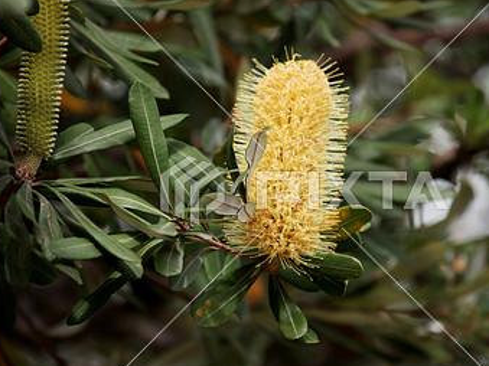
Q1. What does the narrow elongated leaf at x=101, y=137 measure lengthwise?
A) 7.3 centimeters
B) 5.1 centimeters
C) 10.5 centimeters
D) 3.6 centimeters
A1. A

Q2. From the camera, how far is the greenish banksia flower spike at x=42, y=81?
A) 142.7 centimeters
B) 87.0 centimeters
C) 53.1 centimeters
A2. C

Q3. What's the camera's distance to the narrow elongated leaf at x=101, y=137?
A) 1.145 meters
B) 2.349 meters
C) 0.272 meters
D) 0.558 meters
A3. D

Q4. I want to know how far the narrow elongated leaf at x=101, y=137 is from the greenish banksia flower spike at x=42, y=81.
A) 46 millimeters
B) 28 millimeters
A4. A

